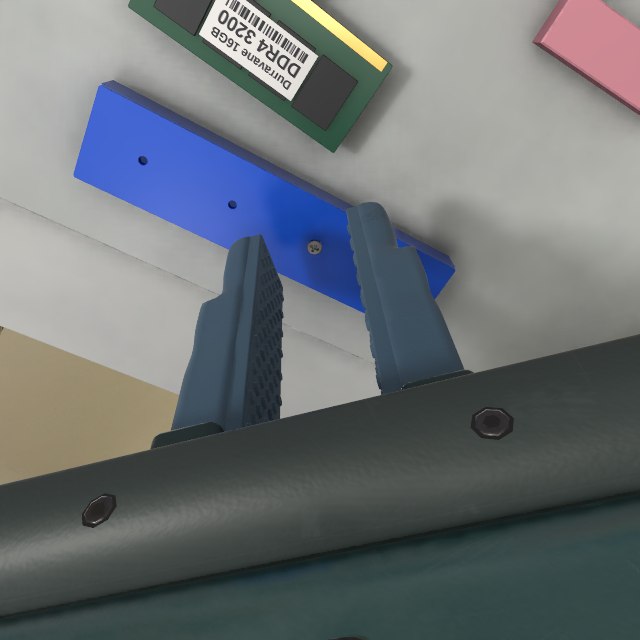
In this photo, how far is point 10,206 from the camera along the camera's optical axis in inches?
7.25

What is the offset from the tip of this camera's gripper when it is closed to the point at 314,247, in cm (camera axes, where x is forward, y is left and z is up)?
(2.0, 0.0, 0.3)

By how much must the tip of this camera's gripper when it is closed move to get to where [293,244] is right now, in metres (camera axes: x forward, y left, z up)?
(0.021, 0.007, 0.005)

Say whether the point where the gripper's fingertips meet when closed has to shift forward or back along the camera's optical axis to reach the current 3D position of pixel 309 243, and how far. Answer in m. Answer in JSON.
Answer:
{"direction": "forward", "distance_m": 0.019}

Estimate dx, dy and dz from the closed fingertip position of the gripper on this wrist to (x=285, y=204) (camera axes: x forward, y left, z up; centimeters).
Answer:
(1.4, 0.9, 1.6)

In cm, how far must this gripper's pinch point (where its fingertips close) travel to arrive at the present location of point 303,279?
2.8

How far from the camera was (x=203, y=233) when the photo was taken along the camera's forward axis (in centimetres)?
17.0

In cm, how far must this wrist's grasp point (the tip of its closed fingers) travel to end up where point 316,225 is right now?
2.0

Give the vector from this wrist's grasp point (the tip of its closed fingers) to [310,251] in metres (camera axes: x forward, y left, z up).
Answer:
(0.019, 0.001, 0.002)

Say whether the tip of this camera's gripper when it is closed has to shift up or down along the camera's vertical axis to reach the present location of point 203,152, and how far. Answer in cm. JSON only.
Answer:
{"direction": "up", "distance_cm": 3.1}

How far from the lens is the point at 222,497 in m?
0.06

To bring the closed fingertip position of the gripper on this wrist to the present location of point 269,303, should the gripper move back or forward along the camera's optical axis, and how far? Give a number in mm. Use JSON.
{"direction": "back", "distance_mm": 20}

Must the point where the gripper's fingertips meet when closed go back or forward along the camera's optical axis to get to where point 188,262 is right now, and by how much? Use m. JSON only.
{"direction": "forward", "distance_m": 0.037}

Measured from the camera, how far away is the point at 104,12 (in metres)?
0.15

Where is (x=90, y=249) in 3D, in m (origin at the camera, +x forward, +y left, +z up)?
(0.193, 0.087, 0.027)

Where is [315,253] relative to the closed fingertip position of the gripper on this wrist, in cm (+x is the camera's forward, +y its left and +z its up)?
(2.0, -0.1, 0.1)

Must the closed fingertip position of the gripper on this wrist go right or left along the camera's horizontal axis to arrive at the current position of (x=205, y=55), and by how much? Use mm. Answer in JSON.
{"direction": "left", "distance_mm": 31}
